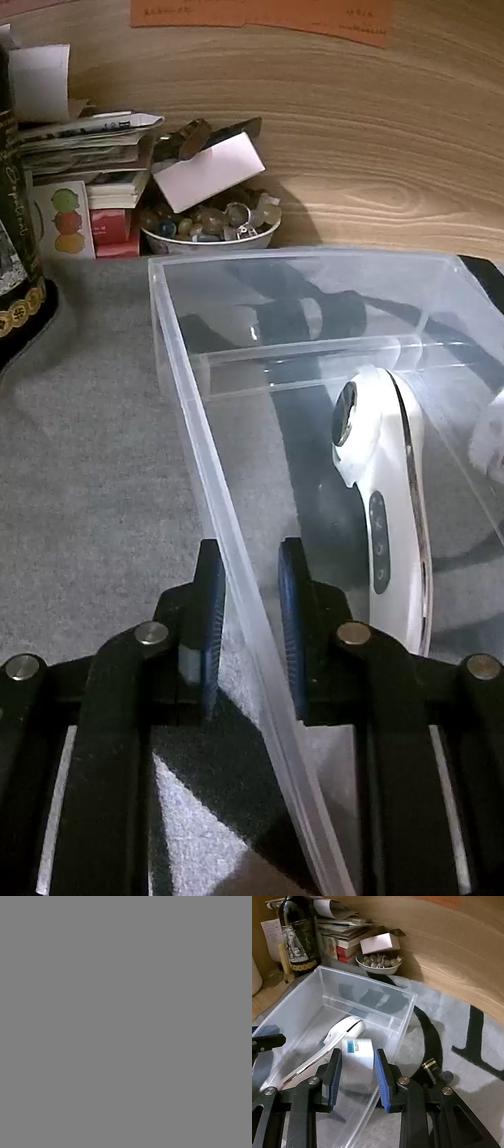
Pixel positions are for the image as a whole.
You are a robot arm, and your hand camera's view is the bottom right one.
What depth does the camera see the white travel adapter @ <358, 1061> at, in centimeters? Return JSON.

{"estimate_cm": 12.0}

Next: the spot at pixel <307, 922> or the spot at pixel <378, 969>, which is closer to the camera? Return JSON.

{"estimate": "spot at pixel <307, 922>"}

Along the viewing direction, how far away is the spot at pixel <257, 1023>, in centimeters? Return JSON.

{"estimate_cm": 21.7}

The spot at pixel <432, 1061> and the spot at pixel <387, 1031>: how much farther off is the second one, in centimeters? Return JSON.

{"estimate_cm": 3.6}

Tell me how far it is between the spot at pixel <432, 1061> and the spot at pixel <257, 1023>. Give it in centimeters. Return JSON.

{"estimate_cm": 33.1}

